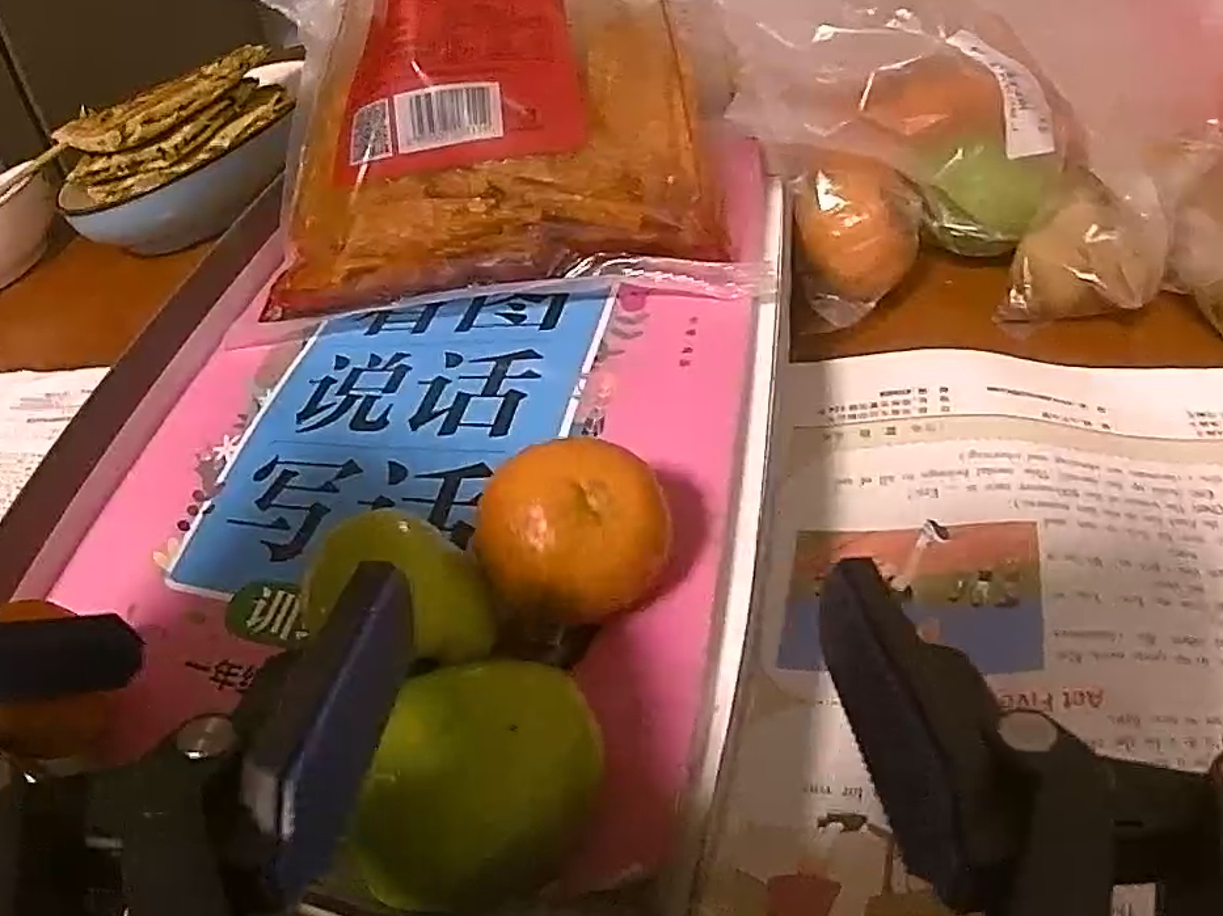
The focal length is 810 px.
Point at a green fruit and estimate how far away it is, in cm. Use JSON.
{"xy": [481, 782], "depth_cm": 11.8}
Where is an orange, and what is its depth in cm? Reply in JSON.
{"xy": [576, 528], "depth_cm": 16.2}
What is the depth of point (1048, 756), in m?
0.066
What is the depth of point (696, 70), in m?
0.280
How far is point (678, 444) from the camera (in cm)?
21.6
